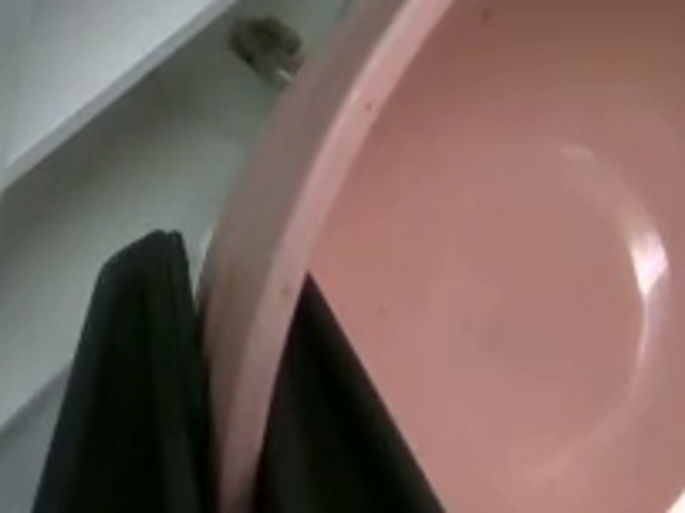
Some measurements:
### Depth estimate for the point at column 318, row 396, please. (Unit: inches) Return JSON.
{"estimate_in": 4.0}

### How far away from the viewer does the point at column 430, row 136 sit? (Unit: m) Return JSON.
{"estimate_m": 0.153}

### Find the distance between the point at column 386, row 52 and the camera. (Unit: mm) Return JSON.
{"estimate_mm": 101}

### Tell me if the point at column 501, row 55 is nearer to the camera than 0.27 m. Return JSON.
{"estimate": true}

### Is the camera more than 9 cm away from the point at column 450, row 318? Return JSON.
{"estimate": true}

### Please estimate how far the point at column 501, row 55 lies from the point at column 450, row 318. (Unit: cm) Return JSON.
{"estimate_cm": 3.7}

